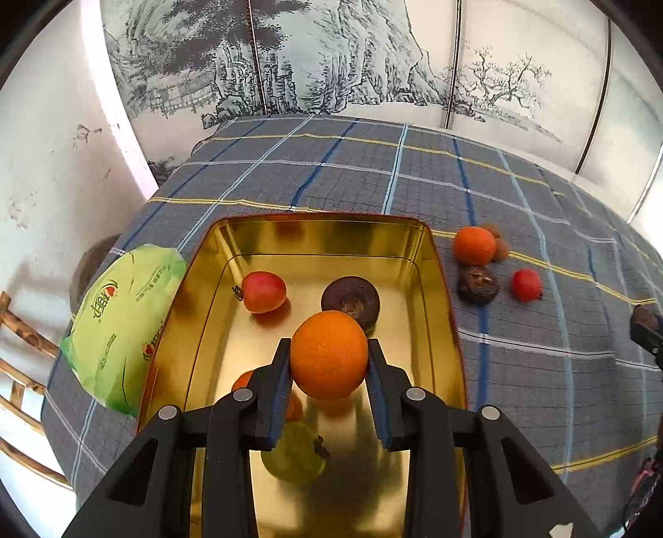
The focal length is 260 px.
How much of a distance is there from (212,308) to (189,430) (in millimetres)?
140

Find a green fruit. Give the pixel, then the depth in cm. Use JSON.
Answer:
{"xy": [295, 453], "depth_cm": 10.9}

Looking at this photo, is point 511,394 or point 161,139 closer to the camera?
point 511,394

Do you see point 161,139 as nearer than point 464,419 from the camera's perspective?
No

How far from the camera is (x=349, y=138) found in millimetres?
396

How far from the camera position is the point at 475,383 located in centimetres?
15.5

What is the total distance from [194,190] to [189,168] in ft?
0.323

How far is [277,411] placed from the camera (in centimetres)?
7.6

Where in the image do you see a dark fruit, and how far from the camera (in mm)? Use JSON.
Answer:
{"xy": [350, 299], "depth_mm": 171}

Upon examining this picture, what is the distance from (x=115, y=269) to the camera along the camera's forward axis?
0.147m

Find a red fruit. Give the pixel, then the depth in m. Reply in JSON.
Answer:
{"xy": [264, 291], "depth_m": 0.178}

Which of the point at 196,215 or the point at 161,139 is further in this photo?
the point at 161,139

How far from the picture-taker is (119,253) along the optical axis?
9.96 inches

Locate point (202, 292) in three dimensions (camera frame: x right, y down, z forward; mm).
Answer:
(-98, 9, 179)

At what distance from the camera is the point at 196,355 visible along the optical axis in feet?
0.552

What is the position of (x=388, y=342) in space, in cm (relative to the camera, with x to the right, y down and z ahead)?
(4.3, 4.4, 18.1)

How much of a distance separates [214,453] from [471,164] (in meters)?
0.466

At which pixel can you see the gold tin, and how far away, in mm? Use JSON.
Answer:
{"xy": [443, 289], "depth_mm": 151}

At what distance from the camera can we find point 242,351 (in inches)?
7.03

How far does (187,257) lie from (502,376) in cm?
31.4

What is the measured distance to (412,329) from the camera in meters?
0.185
